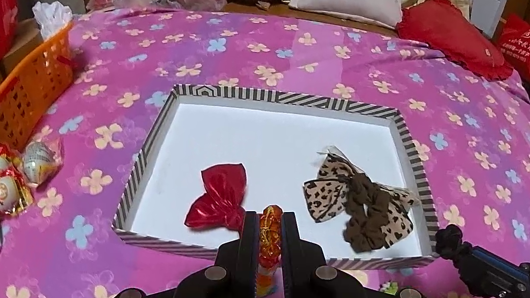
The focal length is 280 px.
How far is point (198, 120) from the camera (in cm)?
36.8
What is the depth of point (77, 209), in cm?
26.4
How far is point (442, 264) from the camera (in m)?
0.254
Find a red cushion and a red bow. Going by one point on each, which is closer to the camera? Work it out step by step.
Red cushion: at (438, 24), depth: about 68.9 cm
Red bow: at (217, 207), depth: about 26.3 cm
Depths: 26.3 < 68.9
Answer: red bow
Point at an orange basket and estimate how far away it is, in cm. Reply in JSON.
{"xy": [46, 74], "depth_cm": 34.3}
